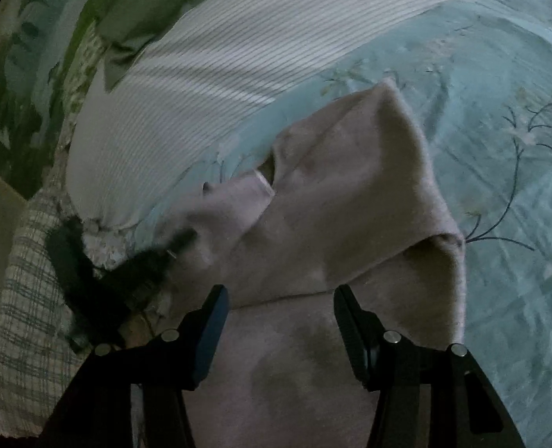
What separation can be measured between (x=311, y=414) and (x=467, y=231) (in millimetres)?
174

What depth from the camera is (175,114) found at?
1.397 feet

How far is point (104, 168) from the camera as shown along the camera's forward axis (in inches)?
19.72

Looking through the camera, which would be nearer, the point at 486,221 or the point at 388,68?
the point at 486,221

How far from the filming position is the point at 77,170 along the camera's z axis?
514mm

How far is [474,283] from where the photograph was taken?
11.4 centimetres

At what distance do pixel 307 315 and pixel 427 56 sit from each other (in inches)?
13.02

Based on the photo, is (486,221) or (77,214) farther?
(77,214)

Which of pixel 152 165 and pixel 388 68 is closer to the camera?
pixel 388 68

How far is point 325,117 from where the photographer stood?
0.845ft

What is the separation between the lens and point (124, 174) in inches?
20.38

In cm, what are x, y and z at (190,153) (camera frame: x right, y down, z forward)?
(-19.2, -15.8, 50.3)

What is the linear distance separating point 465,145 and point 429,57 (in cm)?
15.4

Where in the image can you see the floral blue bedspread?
(517, 166)

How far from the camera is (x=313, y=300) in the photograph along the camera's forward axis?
20.2 centimetres

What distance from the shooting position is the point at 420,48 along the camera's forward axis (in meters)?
0.21

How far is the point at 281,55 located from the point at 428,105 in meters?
0.28

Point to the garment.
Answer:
(344, 205)

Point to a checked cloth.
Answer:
[24, 322]

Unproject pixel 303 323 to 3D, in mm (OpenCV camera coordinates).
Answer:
(24, 86, 196)

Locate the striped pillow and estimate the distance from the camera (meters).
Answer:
(189, 88), 0.387 meters
